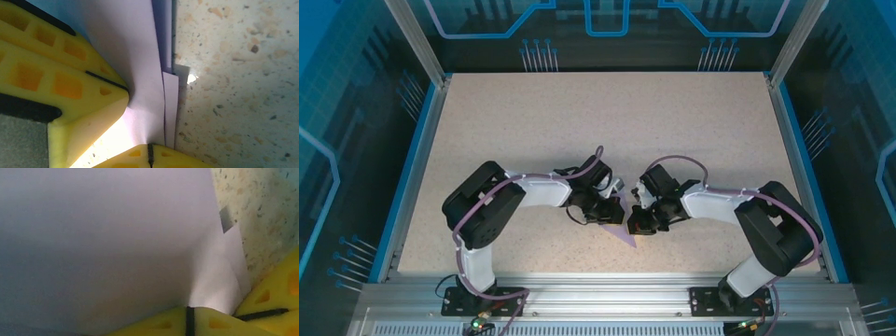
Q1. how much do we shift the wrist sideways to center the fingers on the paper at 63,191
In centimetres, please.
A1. left by 2.4 centimeters

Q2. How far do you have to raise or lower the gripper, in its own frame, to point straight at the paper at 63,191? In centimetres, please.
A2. up by 4.9 centimeters

